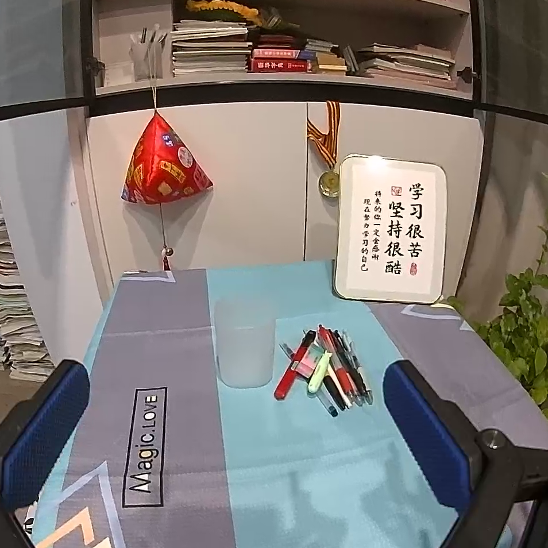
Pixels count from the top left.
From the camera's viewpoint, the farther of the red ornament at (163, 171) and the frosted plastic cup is the red ornament.
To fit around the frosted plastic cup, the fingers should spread 67 millimetres.
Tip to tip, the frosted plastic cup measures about 110 millimetres.
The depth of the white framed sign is 553 millimetres.
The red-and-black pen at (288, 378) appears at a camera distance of 408 millimetres.
